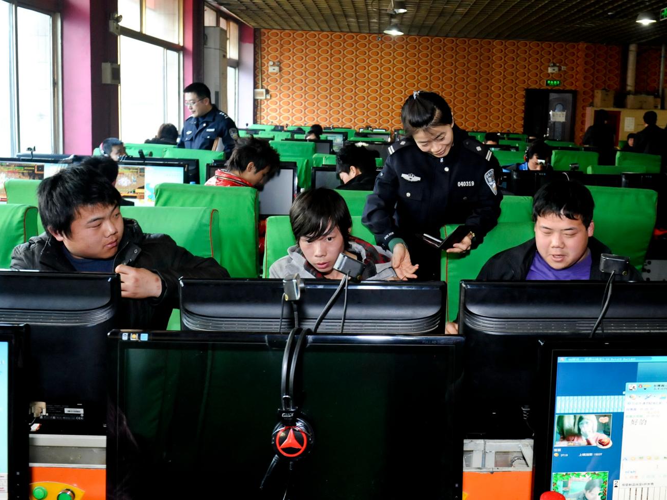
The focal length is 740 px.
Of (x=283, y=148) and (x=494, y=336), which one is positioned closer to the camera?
(x=494, y=336)

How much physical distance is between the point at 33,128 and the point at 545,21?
8982 millimetres

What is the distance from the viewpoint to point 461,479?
0.94 m

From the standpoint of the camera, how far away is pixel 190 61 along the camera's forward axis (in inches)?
434

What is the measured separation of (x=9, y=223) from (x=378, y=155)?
4150mm

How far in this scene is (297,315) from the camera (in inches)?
41.2

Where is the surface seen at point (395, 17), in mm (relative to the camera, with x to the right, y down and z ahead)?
(1083, -4059, 13008)

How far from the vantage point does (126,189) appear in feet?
14.2

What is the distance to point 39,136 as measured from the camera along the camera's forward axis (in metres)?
6.86

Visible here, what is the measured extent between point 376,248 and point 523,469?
4.35ft

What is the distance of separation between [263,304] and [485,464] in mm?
397

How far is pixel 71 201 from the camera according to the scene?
178cm

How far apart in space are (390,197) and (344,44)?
13.9m

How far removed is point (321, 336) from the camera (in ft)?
2.94

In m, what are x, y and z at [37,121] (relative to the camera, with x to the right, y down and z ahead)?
(-2.72, -1.18, 6.84)

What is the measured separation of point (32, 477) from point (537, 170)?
413cm

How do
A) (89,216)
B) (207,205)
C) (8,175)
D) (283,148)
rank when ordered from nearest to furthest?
(89,216) < (207,205) < (8,175) < (283,148)

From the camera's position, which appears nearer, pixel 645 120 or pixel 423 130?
pixel 423 130

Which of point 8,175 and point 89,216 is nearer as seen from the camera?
point 89,216

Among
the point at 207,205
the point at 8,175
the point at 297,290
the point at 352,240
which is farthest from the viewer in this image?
the point at 8,175

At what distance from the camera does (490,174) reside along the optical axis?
2701 millimetres

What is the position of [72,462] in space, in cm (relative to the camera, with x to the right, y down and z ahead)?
(-38, 31, 107)

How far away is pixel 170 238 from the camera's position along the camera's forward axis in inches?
79.2
